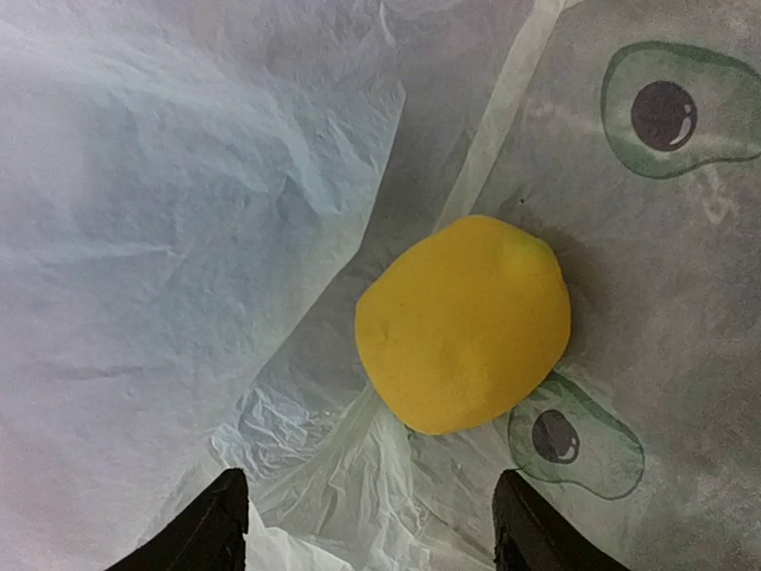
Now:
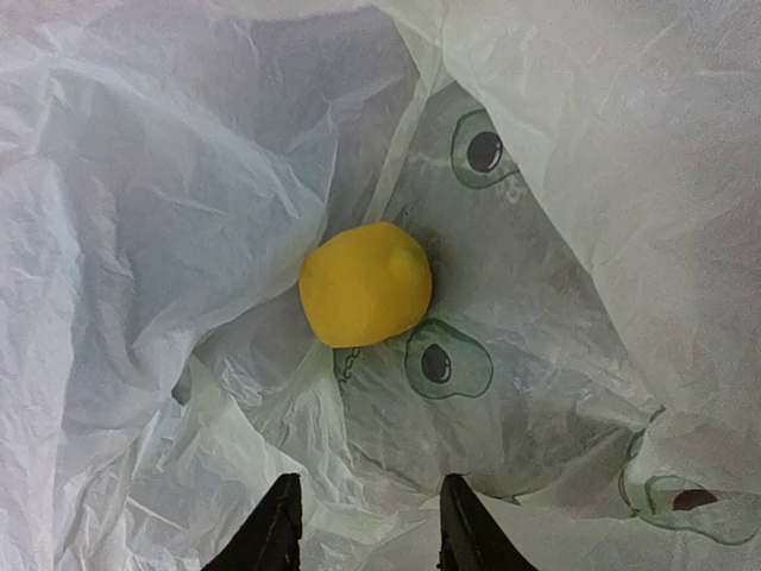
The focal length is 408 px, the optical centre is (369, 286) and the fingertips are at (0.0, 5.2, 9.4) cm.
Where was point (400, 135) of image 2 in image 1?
[512, 68]
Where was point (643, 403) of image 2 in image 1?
out of view
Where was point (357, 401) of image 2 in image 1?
[431, 449]
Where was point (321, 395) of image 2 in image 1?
[382, 439]
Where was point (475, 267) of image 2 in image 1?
[639, 311]
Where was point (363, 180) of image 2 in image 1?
[446, 140]
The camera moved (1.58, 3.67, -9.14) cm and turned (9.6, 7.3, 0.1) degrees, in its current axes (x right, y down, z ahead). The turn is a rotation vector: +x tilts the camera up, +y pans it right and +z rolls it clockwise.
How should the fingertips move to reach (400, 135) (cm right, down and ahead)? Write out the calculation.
In image 1: (512, 68)
Lens distortion: too large to triangulate
Estimated depth: about 24.7 cm
Right of the camera: about 1.9 cm
Down from the camera: about -9.6 cm
Offset = (right, down, depth) - fingertips = (1.9, -9.6, 24.7) - (0.0, 5.2, 9.4) = (1.9, -14.8, 15.3) cm
Between the fingers? no
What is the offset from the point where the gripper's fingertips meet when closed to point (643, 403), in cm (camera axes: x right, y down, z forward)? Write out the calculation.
In image 1: out of view, so can't triangulate
Estimated depth: about 14.1 cm
Right of the camera: about 11.6 cm
Down from the camera: about 5.0 cm
Offset = (right, down, depth) - fingertips = (11.6, 5.0, 14.1) - (0.0, 5.2, 9.4) = (11.6, -0.2, 4.7) cm
Between the fingers? no
